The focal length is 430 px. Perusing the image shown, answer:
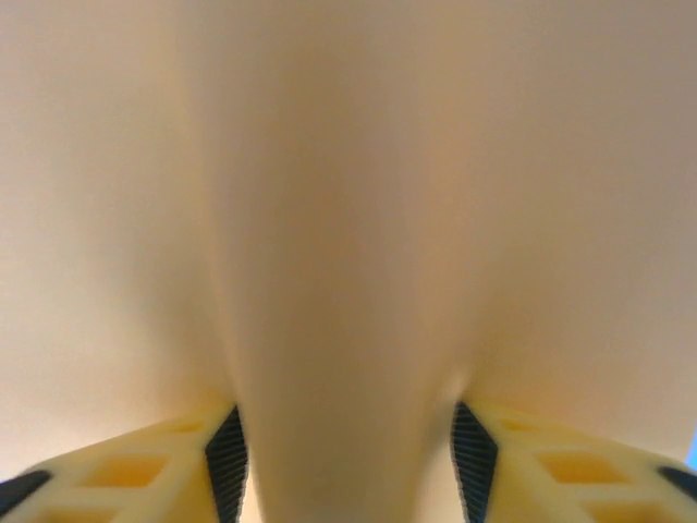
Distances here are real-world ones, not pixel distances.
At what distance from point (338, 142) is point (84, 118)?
3.9 cm

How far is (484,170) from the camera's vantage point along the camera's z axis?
0.07m

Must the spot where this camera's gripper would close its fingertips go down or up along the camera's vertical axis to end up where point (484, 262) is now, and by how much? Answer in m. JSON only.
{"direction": "up", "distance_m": 0.035}

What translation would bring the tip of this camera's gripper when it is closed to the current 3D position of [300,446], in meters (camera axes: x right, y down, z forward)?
(-0.011, 0.006, 0.003)

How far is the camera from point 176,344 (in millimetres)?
86

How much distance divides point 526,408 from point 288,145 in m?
0.07

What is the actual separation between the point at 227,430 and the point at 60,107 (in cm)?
6.1

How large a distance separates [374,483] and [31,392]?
0.264 feet

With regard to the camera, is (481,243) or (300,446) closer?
(481,243)

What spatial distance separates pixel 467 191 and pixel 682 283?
1.69 inches

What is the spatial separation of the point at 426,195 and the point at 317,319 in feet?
0.10

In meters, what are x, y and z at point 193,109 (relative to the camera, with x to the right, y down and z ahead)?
(-0.022, -0.023, 0.063)

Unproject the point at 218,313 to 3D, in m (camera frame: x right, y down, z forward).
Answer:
(-0.024, 0.010, 0.081)

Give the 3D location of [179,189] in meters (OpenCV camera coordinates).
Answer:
(-0.027, -0.012, 0.069)

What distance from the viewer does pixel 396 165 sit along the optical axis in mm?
66

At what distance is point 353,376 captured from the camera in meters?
0.09

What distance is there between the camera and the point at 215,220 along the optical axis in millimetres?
72

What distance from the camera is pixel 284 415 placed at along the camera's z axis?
0.09 m

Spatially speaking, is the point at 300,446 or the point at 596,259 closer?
the point at 596,259

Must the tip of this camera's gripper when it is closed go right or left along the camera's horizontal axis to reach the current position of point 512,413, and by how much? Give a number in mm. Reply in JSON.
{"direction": "right", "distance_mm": 31}

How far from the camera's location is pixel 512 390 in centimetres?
8.8

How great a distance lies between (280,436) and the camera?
0.10 metres

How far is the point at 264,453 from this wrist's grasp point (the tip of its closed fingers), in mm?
22

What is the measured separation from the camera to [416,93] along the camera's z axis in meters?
0.06
